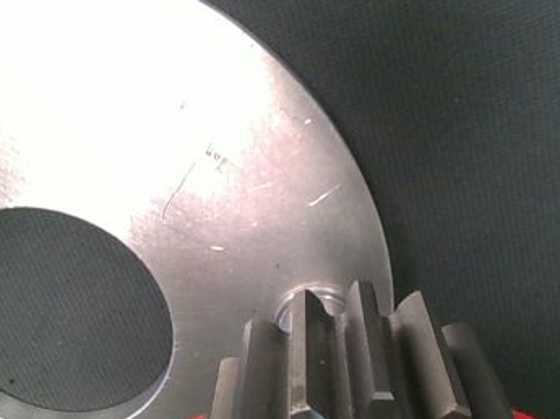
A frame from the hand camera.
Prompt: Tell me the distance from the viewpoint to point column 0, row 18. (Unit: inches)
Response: about 4 inches

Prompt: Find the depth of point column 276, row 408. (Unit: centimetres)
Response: about 8 centimetres

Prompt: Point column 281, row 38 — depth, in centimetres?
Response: about 11 centimetres

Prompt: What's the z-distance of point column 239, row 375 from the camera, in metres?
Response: about 0.08 metres

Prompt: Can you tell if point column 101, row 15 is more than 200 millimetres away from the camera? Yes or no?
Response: no

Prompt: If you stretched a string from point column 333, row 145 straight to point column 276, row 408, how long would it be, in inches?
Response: about 2 inches

